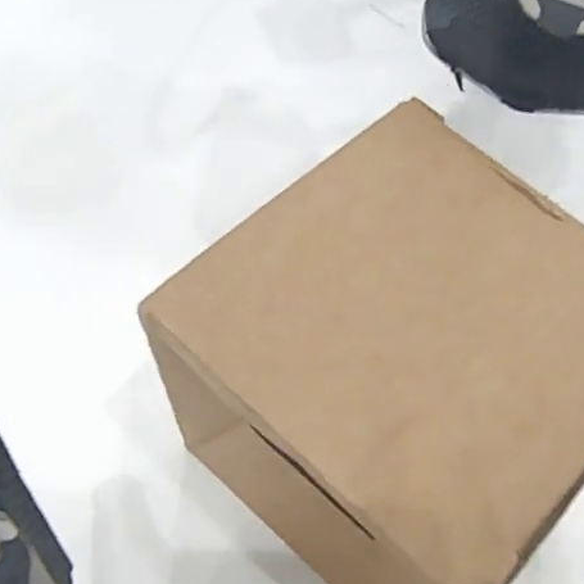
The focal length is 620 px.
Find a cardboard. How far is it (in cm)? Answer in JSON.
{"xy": [407, 357], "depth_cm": 11.1}
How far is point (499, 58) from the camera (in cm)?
14.2
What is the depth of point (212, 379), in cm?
10.9
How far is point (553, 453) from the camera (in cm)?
10.5
